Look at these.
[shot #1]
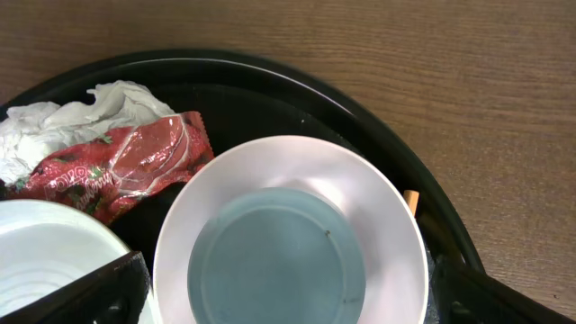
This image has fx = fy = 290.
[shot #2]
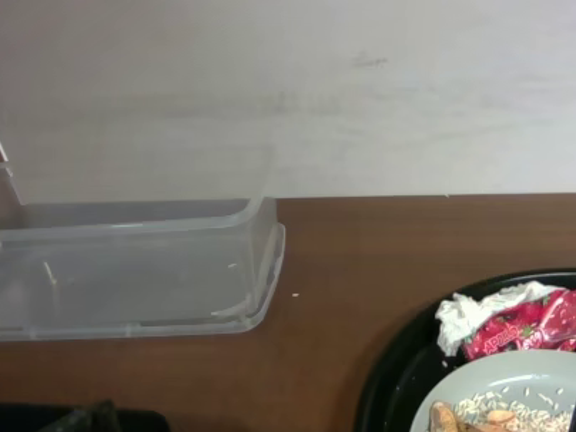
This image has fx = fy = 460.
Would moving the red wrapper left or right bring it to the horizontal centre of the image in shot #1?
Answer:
right
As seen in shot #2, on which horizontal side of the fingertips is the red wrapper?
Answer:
right
